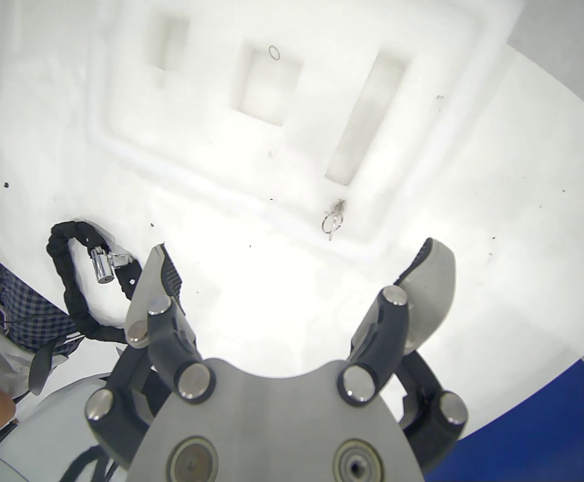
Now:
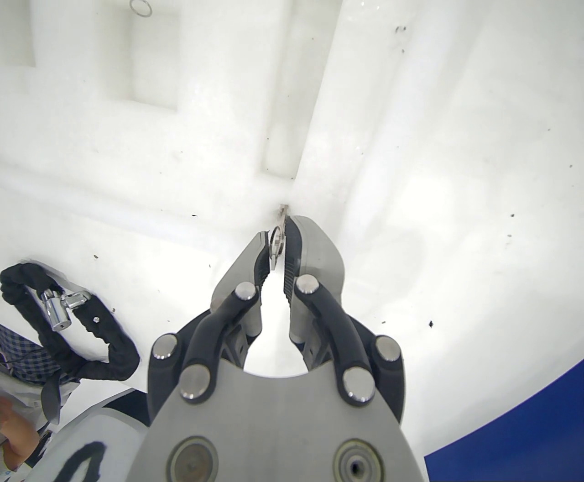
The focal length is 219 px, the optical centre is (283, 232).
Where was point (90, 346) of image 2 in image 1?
[111, 310]
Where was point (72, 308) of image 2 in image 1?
[115, 267]
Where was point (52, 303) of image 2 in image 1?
[100, 258]
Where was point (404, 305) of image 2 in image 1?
hidden
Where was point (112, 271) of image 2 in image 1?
[162, 240]
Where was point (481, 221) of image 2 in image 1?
[469, 239]
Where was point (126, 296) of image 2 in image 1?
hidden
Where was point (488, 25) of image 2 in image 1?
[487, 102]
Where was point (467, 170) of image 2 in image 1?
[462, 199]
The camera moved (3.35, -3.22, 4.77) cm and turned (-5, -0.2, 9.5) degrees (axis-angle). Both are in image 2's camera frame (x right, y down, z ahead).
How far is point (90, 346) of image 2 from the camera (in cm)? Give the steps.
In image 1: (111, 310)
Lens distortion: too large to triangulate
Depth by eye ≈ 32.3 cm
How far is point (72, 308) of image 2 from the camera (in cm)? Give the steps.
In image 1: (115, 267)
Lens distortion: too large to triangulate
Depth by eye ≈ 24.4 cm
